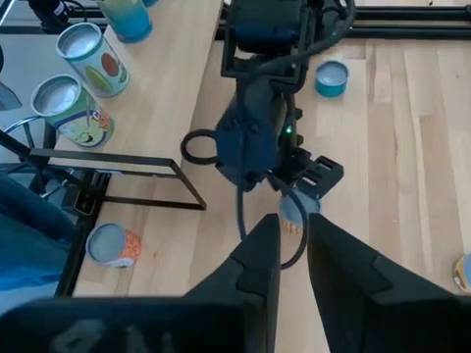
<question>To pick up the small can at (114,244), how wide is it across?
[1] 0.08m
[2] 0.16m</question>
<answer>[1]</answer>
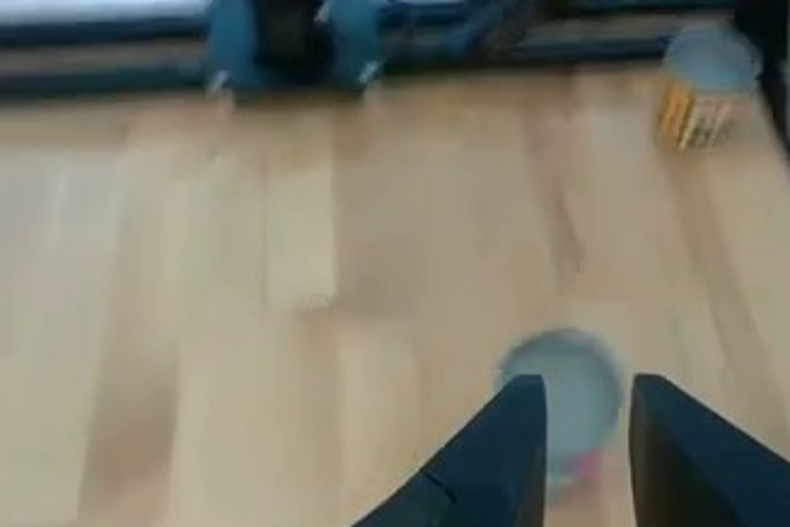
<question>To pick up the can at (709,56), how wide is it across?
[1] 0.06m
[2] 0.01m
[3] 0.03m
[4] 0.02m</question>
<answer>[1]</answer>
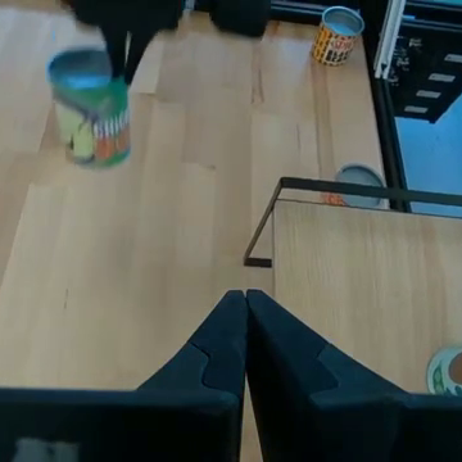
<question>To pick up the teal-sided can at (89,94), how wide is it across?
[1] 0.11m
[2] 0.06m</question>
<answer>[2]</answer>
